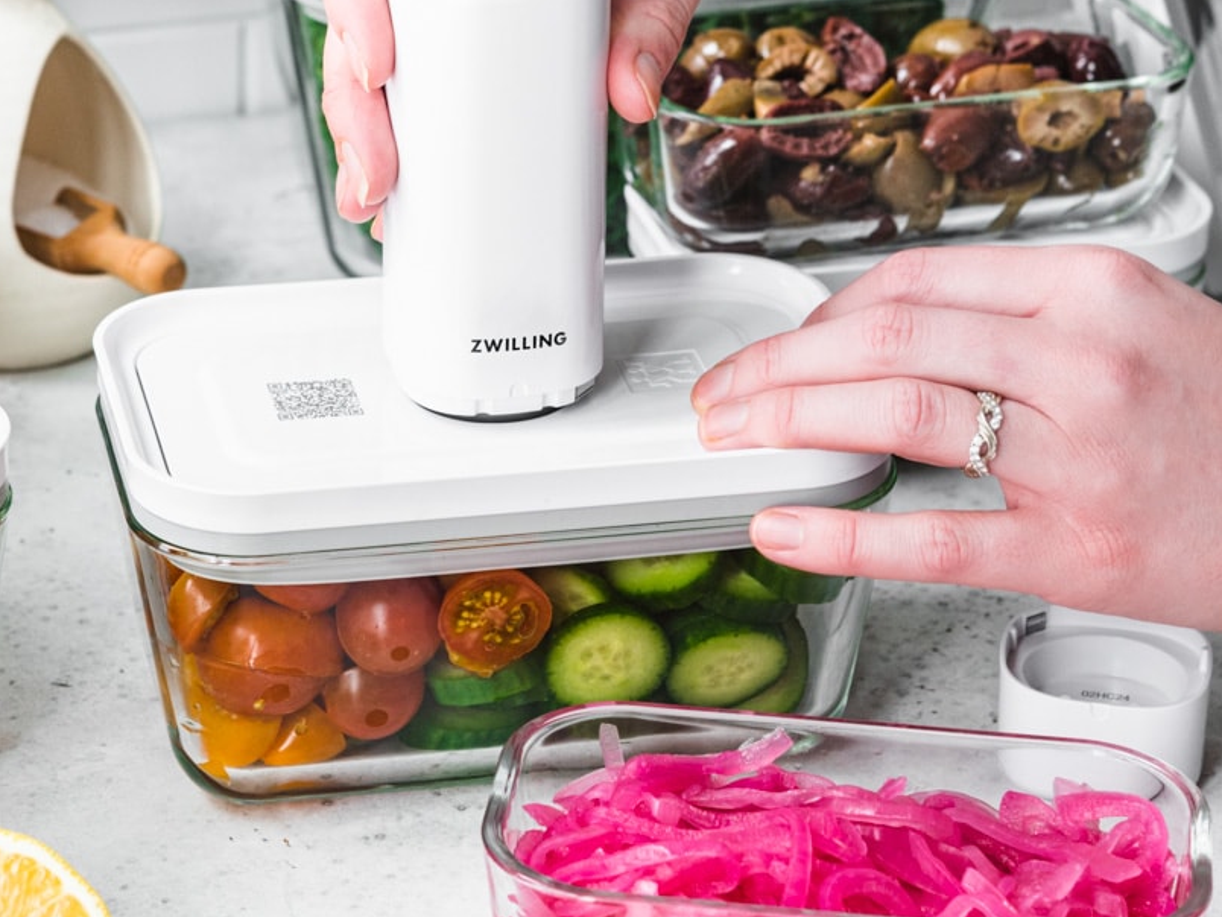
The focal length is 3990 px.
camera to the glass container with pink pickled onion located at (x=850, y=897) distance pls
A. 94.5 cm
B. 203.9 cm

A.

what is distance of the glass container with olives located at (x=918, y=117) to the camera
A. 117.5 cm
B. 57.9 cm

A.

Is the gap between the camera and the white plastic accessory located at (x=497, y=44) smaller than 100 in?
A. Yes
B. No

A.

